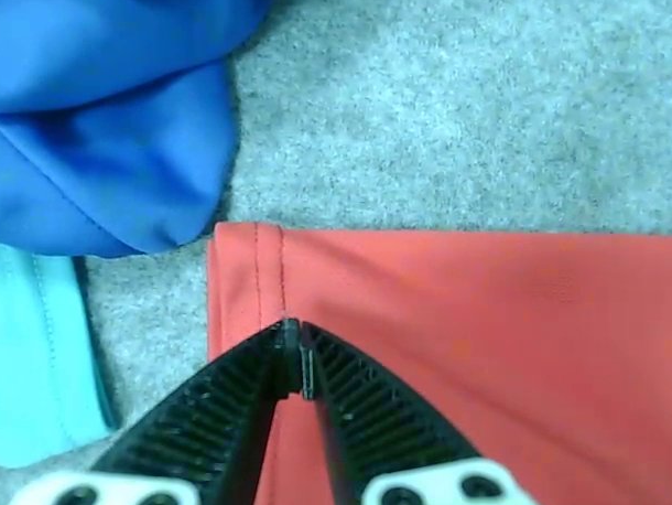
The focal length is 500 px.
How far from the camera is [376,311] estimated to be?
14.5 cm

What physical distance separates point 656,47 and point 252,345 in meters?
0.165

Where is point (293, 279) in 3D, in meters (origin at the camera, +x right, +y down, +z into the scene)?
(-0.012, 0.008, 0.143)

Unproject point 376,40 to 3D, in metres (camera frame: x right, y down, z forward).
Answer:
(0.013, -0.070, 0.166)

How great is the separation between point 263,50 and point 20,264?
0.327 ft

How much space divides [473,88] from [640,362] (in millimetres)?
96

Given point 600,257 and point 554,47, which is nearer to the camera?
point 600,257

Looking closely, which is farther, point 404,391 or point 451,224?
point 451,224

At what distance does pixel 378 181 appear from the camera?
15.9 centimetres

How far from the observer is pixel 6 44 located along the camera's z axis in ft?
0.397

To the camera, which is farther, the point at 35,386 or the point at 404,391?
the point at 35,386

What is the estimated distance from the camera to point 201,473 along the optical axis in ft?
0.263

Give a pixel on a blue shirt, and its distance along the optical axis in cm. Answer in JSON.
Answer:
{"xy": [99, 130], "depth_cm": 14.6}

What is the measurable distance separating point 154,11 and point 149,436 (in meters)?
0.105

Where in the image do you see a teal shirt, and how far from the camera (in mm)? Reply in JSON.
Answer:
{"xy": [32, 351], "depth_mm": 140}

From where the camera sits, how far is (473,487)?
3.02 inches

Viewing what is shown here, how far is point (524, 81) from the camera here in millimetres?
166

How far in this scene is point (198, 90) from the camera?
15.1 centimetres

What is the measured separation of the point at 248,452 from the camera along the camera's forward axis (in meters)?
0.092
